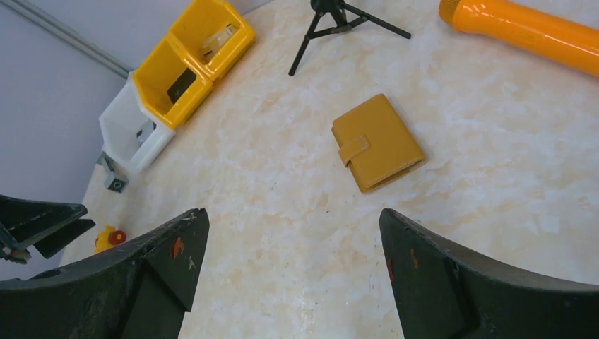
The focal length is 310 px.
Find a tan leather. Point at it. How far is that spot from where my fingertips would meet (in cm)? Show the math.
Where the fingertips would meet: pixel (291, 213), depth ~ 14.9 cm
Tan leather: pixel (381, 153), depth ~ 33.9 cm
Forward = object depth - fingertip depth = 33.9 - 14.9 = 19.0 cm
Right of the fingertips ~ 9.5 cm
Down from the fingertips ~ -4.0 cm
Total distance = sqrt(forward**2 + right**2 + down**2) = sqrt(19.0**2 + 9.5**2 + (-4.0)**2) = 21.6 cm
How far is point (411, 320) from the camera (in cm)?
10.6
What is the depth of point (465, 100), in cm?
33.1
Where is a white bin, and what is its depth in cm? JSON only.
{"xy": [128, 121], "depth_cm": 68.5}
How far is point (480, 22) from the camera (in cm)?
31.9
